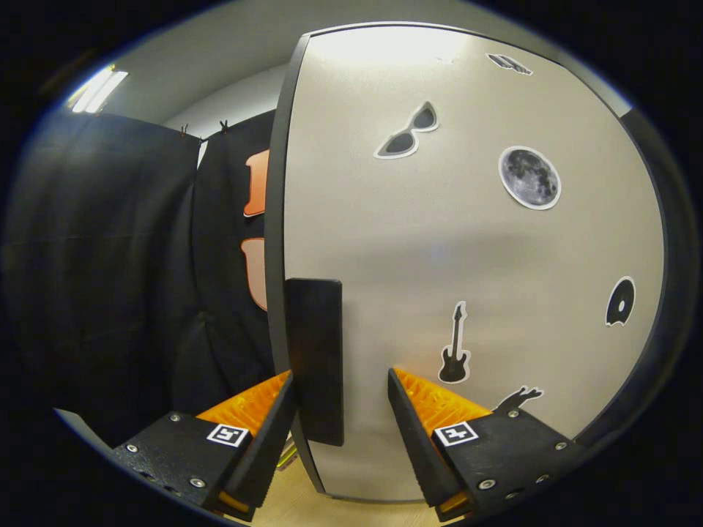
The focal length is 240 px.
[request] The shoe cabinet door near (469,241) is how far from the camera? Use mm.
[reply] 120 millimetres.
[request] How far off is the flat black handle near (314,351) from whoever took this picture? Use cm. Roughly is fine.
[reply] 12 centimetres.
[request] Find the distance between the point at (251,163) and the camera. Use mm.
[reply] 781 millimetres.
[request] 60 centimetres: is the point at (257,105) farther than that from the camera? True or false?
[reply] True.
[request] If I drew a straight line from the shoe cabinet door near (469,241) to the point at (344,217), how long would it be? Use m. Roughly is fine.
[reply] 0.07 metres.
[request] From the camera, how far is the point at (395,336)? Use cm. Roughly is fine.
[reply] 13 centimetres.
